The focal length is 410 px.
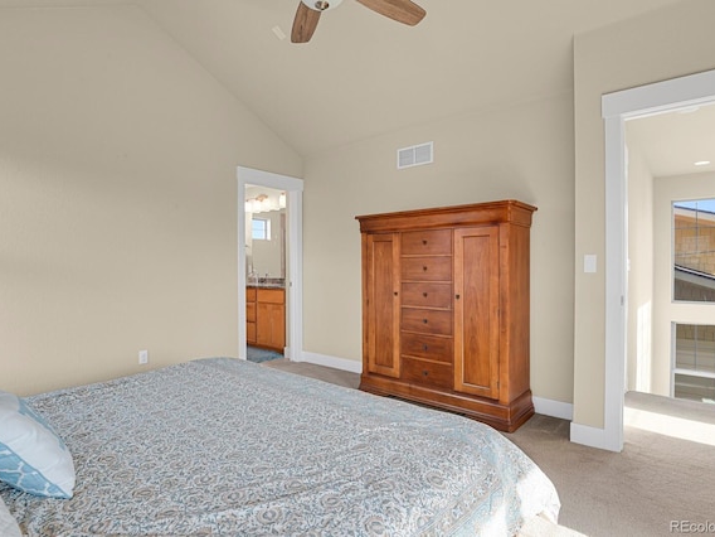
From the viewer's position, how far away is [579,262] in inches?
111

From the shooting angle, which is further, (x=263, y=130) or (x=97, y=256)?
(x=263, y=130)

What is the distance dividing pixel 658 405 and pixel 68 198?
5078 millimetres

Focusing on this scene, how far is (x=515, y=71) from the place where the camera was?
125 inches

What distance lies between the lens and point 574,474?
234 cm

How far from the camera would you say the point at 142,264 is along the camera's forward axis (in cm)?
354

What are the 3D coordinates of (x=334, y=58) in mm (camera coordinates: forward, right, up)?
(3528, -203, 1811)

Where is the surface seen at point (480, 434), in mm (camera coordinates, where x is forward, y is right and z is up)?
(1476, 439, -594)

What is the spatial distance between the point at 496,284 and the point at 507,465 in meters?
1.74

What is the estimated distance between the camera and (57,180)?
306cm

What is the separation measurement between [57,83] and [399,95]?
2.76 meters

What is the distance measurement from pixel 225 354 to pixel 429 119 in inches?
121

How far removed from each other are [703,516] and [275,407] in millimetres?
2061

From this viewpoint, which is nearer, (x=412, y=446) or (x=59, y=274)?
(x=412, y=446)

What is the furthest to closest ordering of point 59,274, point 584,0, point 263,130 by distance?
point 263,130, point 59,274, point 584,0

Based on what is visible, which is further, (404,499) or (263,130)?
(263,130)

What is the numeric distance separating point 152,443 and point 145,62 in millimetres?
3468

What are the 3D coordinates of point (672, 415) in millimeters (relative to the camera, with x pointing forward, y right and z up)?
(3238, 2454, -1142)

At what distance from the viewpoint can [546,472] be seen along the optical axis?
7.76 feet

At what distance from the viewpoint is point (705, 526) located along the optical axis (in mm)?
1875

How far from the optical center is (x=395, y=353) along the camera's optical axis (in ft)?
11.8

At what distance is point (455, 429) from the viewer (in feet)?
4.89

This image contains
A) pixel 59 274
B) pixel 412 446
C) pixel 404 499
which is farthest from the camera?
pixel 59 274
